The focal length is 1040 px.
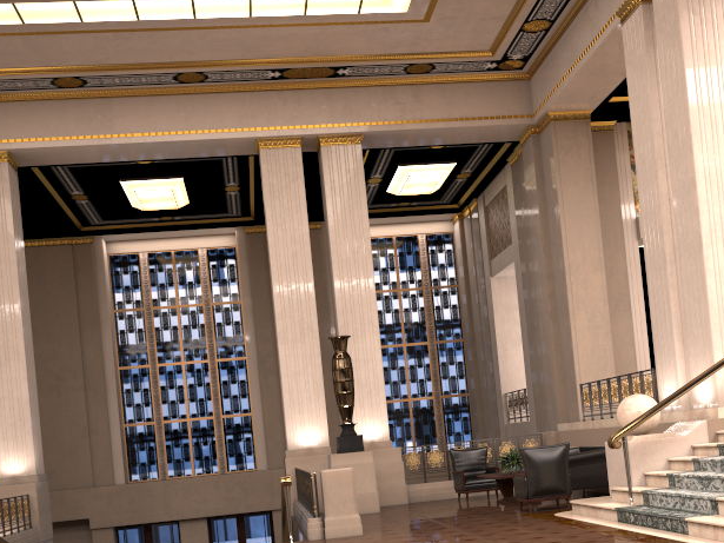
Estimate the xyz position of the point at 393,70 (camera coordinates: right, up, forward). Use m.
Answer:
(0.55, 3.31, 17.97)

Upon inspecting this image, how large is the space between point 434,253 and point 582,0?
10.7m

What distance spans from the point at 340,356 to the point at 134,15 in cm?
565

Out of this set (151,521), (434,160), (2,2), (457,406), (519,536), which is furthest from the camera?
(457,406)

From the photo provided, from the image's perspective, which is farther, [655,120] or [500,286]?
[500,286]

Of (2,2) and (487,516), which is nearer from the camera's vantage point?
(487,516)

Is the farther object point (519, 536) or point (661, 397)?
point (661, 397)

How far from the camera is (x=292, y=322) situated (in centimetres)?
1764

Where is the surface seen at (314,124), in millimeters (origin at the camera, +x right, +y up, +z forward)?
(-778, 2440, 18101)

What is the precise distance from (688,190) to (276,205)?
7833 mm

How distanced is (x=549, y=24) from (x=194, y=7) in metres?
5.37

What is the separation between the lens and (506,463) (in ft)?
48.0

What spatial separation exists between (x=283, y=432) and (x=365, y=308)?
7.12m

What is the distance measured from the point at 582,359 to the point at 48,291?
1267cm

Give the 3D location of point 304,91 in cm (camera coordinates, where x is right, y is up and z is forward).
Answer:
(-95, 299, 1817)

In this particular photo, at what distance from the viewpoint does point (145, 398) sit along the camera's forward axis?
24.4 metres

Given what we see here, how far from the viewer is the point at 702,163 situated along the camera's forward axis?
11949 mm

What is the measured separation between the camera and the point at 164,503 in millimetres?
23041

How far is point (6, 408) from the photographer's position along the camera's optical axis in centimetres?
1694

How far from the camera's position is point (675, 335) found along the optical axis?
41.6 ft

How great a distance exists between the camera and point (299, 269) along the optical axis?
1781 centimetres

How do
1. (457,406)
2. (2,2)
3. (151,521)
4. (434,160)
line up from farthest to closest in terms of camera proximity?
(457,406), (151,521), (434,160), (2,2)

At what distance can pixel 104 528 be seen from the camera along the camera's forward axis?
75.1 ft
